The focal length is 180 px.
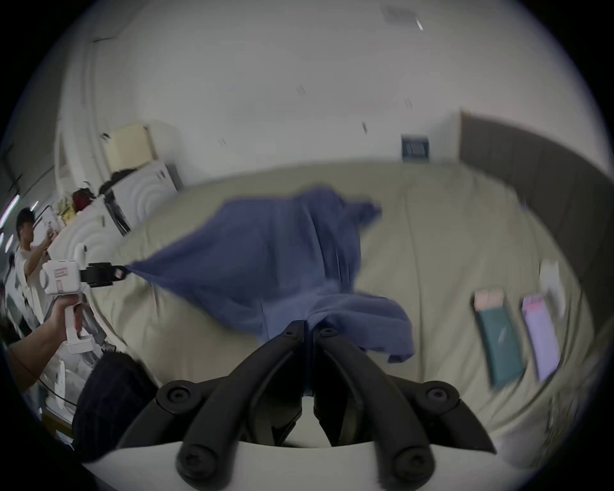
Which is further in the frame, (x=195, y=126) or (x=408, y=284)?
(x=195, y=126)

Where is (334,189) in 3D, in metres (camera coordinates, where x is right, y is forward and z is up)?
(0.094, 0.588, 0.190)

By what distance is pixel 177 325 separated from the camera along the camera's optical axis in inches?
10.42

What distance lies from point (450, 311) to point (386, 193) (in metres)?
0.39

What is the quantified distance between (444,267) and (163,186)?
5.862ft

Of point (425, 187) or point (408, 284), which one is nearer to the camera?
point (408, 284)

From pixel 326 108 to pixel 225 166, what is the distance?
0.85 meters

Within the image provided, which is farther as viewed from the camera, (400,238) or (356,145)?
(356,145)

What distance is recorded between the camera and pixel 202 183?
110.2 cm

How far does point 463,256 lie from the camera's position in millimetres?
271

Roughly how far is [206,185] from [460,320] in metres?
1.32

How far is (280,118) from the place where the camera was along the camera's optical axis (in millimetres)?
944

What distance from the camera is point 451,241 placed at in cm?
30.7

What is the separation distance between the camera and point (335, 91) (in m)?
0.78

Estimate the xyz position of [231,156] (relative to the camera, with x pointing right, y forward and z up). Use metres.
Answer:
(-0.565, 1.169, 0.664)

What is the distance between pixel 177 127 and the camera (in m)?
1.05

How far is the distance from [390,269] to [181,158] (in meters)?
1.78

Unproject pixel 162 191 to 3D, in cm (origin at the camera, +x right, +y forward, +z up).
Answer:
(-120.3, 115.1, 44.5)

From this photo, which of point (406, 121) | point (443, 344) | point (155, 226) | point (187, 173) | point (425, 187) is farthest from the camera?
point (187, 173)

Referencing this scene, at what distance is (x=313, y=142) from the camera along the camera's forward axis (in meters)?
1.01

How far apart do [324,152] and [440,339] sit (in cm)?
111.3

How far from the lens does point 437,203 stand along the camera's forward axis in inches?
16.39

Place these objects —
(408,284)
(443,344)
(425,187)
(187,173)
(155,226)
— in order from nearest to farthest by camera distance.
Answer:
(443,344) → (408,284) → (425,187) → (155,226) → (187,173)
